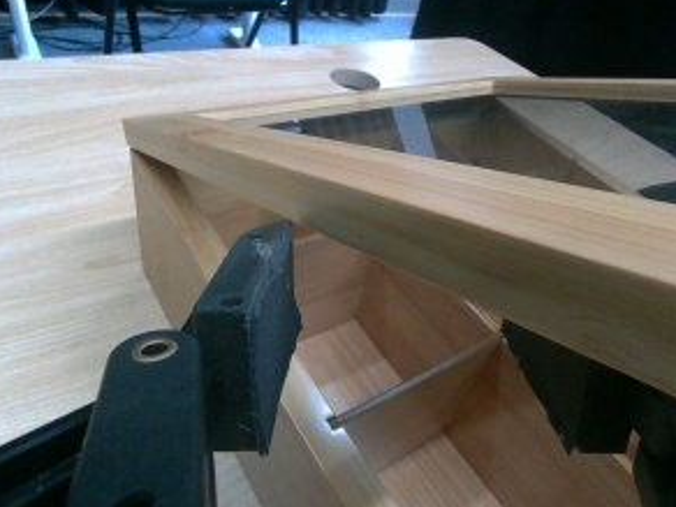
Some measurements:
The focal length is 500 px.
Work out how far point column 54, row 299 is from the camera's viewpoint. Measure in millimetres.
~242 millimetres
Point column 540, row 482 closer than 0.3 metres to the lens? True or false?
true
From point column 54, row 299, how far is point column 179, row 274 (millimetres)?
~84 millimetres
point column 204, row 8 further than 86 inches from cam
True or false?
false
